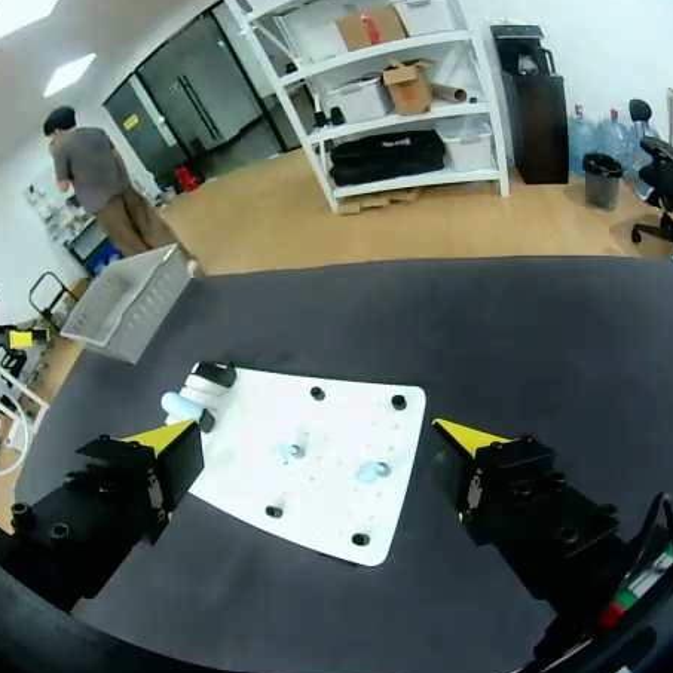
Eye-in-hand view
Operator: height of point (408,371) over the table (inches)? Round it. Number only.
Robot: 0
